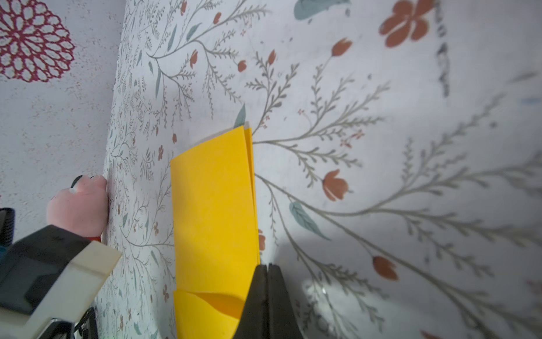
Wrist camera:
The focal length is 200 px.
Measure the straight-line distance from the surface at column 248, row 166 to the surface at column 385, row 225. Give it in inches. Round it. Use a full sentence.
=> Going straight from the surface at column 248, row 166 to the surface at column 385, row 225 covers 3 inches.
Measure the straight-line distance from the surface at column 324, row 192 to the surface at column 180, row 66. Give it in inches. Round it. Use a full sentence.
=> Going straight from the surface at column 324, row 192 to the surface at column 180, row 66 covers 8 inches.
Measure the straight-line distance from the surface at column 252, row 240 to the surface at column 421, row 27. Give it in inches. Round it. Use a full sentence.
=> Going straight from the surface at column 252, row 240 to the surface at column 421, row 27 covers 4 inches.
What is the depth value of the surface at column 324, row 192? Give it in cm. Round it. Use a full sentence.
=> The distance from the camera to the surface at column 324, row 192 is 8 centimetres.
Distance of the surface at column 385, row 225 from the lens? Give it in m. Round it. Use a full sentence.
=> Looking through the camera, the surface at column 385, row 225 is about 0.07 metres away.
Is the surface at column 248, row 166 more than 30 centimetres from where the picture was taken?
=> nope
